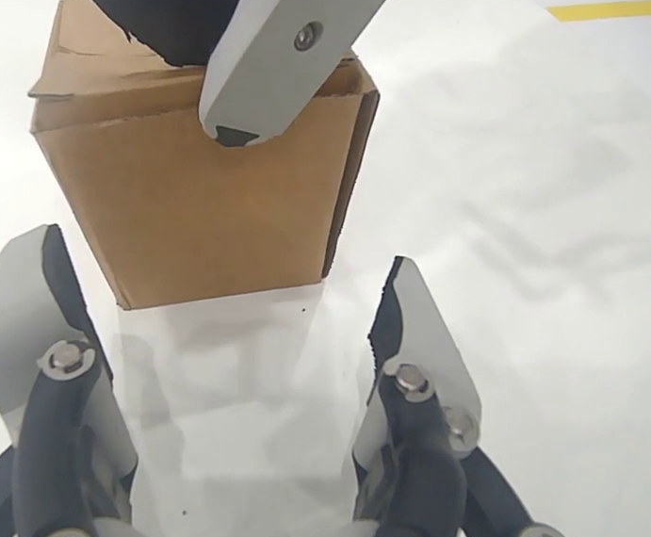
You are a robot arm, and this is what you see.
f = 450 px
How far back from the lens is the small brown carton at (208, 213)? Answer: Roughly 5.5 in.
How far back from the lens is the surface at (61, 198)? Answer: Roughly 7.6 in.
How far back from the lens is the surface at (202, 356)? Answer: Roughly 6.1 in.
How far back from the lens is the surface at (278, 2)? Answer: Roughly 3.0 in.
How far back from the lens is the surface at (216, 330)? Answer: Roughly 6.4 in.
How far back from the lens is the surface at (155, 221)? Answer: Roughly 5.3 in.
